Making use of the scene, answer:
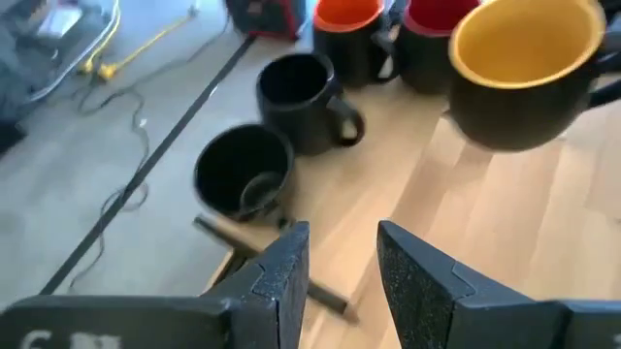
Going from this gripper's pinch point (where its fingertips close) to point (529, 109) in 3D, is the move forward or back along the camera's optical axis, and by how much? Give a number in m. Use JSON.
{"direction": "forward", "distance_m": 0.112}

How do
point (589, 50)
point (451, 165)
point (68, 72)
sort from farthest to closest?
point (68, 72) → point (451, 165) → point (589, 50)

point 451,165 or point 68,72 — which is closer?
point 451,165

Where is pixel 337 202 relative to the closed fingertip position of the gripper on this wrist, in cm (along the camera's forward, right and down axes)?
(27.0, 1.9, 1.0)

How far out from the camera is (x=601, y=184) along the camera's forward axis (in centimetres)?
47.3

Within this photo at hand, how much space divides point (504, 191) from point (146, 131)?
191.6cm

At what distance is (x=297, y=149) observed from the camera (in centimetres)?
37.8

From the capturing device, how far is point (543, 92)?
21.0 cm

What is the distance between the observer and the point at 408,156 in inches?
15.41

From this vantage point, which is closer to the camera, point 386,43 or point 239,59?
point 386,43

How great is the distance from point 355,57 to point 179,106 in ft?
5.851

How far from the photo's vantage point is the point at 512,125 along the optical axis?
23.8 cm

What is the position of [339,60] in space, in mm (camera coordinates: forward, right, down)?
(403, 33, -151)

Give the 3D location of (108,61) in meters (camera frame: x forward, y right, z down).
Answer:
(2.321, -1.531, -0.869)

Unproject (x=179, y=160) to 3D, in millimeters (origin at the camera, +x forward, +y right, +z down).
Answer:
(1705, -725, -95)

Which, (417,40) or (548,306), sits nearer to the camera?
(548,306)

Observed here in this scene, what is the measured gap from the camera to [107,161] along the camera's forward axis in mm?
1801

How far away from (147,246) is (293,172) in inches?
56.14

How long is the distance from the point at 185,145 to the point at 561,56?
5.796 ft

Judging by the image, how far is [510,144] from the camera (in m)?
0.260

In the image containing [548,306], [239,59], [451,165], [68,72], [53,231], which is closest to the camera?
[548,306]

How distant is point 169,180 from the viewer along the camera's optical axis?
1650 millimetres

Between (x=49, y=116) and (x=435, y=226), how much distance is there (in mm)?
2604

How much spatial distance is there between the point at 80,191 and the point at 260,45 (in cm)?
138.2

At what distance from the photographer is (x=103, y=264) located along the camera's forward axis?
147.2 cm

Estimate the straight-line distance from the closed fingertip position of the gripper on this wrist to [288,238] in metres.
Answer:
0.027

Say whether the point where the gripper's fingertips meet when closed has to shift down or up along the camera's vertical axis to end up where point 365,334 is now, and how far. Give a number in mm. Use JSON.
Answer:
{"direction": "down", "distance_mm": 202}
